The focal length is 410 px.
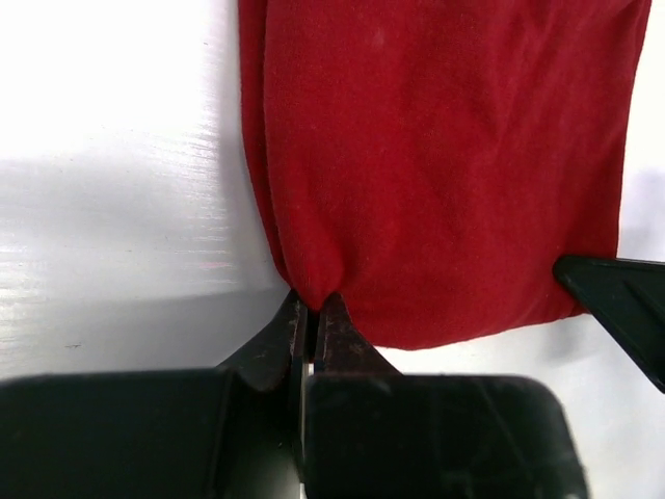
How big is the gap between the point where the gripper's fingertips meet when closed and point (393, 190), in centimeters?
4.9

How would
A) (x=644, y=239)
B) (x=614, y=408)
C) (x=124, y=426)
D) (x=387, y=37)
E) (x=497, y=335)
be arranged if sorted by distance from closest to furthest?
(x=124, y=426), (x=387, y=37), (x=497, y=335), (x=644, y=239), (x=614, y=408)

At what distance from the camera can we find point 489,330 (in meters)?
0.202

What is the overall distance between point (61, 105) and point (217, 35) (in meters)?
0.047

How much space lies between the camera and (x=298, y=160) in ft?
0.435

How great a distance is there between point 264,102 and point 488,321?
143 mm

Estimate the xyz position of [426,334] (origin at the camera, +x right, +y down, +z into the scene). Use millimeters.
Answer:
(40, 34, 177)

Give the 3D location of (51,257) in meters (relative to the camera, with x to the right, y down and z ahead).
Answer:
(-0.076, 0.001, 0.108)

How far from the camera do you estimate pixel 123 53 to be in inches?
4.26

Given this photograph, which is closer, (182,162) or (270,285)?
(182,162)

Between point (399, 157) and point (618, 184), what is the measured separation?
0.155m

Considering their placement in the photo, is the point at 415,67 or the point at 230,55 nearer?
the point at 230,55

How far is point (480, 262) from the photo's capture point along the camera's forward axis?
0.184 metres

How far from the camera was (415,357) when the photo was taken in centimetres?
19.0

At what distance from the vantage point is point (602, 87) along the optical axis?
8.39 inches

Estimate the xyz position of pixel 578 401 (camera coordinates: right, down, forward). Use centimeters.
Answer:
(17.5, 10.6, 29.1)

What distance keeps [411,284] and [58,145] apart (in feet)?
0.418

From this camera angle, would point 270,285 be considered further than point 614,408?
No

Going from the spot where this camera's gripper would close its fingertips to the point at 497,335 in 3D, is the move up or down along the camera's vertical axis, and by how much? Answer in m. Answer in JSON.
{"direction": "down", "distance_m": 0.028}

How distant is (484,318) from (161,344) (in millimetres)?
142

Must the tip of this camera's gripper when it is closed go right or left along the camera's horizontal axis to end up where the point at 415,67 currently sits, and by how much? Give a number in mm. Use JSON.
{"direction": "right", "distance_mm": 35}

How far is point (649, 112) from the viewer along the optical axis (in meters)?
0.267

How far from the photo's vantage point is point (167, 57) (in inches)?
4.49

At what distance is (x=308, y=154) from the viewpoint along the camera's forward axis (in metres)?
0.133

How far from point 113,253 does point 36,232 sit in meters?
0.019

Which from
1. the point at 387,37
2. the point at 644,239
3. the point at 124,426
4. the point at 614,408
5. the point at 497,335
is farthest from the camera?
the point at 614,408

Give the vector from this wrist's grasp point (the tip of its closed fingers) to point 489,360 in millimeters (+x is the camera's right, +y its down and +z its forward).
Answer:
(91, 42, 74)
